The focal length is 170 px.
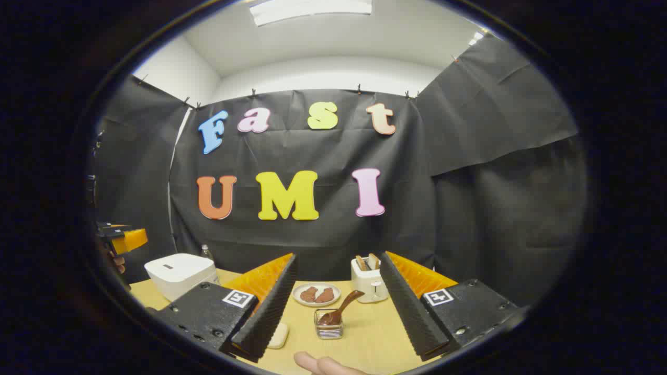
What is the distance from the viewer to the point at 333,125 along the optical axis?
1027 millimetres

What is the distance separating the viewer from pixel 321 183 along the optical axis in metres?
0.965

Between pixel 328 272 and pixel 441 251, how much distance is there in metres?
0.720

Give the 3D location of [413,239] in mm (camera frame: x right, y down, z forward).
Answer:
(500, 372, 920)

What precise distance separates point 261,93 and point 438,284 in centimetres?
148.3

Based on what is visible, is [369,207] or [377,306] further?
[369,207]

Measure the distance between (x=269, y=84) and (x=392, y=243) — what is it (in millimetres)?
1776

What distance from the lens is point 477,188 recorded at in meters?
0.602

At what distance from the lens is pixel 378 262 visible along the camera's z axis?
0.595 m

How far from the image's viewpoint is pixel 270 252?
34.66 inches

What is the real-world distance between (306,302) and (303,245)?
16.48 inches

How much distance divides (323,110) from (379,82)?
2.327ft

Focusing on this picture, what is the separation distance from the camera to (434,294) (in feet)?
0.196

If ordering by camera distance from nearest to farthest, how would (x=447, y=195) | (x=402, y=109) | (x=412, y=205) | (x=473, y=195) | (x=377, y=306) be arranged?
(x=377, y=306) → (x=473, y=195) → (x=447, y=195) → (x=412, y=205) → (x=402, y=109)

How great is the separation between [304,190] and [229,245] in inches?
25.15

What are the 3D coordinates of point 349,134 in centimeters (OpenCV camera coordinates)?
(10.4, -39.0, 102.5)

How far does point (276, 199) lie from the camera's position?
0.937 metres

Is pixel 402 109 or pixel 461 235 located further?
pixel 402 109

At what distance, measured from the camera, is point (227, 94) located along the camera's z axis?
1195 mm

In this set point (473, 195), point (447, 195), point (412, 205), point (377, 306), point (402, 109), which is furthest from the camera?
point (402, 109)

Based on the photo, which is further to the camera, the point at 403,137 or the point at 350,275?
the point at 403,137

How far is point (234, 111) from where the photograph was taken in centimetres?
99.7

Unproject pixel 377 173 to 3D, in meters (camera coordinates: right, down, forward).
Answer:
(0.264, -0.093, 0.977)
